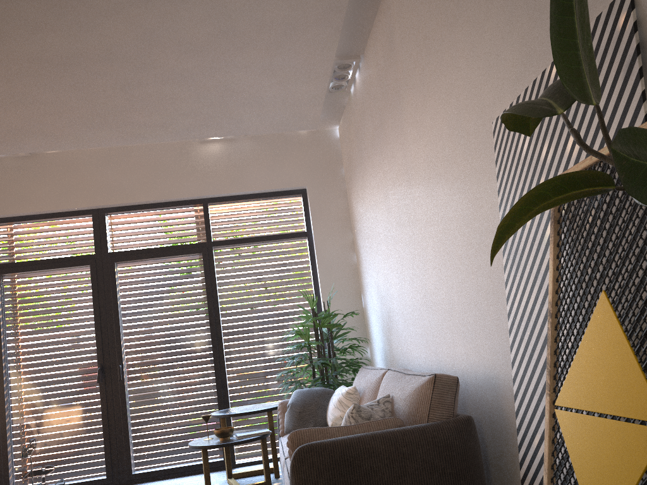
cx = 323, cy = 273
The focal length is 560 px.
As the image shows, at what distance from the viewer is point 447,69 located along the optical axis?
3.00 m

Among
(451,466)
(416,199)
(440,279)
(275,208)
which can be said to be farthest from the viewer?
(275,208)

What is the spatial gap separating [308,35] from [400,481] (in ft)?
10.5

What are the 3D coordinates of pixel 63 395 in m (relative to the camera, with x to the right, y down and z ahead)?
(-2.70, 1.27, 5.81)

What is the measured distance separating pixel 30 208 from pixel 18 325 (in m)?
1.24

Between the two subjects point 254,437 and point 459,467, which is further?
point 254,437

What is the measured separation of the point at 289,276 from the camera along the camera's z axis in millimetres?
6250

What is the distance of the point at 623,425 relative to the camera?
1.46 metres

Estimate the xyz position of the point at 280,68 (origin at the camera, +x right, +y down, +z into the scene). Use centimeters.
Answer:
(-36, -169, 461)

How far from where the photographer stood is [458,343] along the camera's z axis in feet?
10.8

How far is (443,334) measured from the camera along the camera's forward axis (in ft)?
11.6

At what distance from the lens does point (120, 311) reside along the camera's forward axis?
599 centimetres

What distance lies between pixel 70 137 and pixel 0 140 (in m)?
0.61

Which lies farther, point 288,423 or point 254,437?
point 254,437

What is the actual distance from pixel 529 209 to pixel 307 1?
341 cm

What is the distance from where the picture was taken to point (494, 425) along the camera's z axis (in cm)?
291

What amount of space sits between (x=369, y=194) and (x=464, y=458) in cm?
300

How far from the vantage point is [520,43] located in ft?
7.28

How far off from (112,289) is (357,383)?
302 cm

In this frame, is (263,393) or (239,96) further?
(263,393)

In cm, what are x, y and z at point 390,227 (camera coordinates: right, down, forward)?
(54, -37, 457)

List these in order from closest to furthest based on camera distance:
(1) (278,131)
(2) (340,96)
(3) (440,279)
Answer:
(3) (440,279) < (2) (340,96) < (1) (278,131)

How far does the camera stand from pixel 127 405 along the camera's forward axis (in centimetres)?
585
